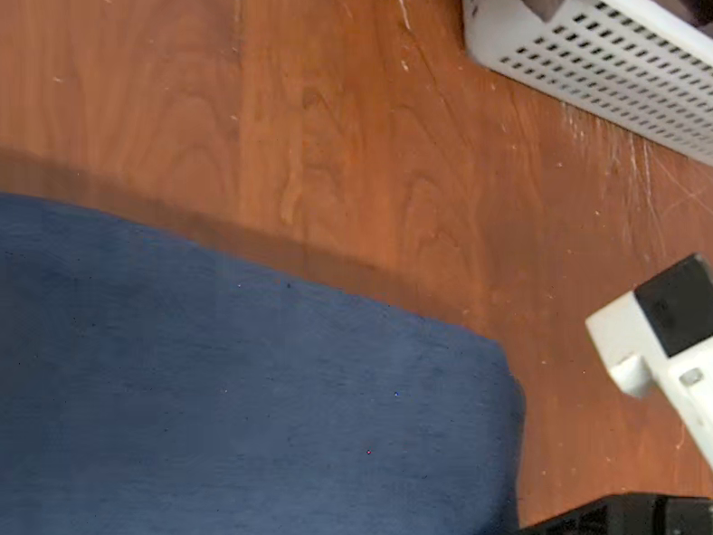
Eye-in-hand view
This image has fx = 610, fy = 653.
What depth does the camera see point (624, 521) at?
About 206 millimetres

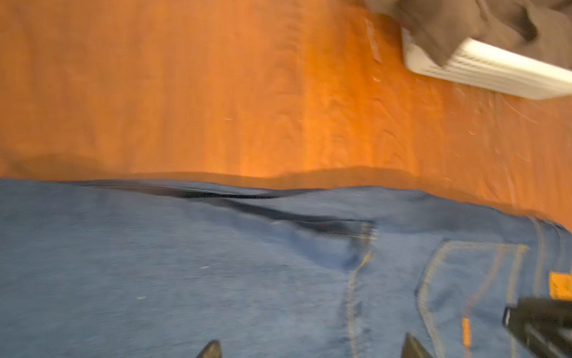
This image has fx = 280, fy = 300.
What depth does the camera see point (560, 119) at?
About 463 millimetres

